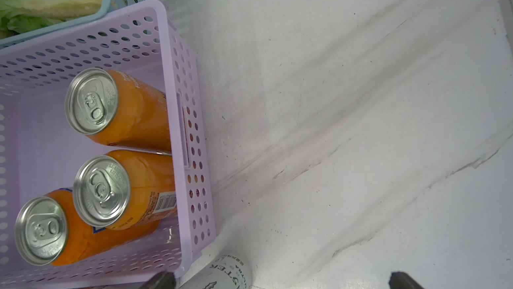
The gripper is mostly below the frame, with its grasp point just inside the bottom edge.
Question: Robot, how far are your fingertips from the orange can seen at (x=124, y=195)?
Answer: approximately 15 cm

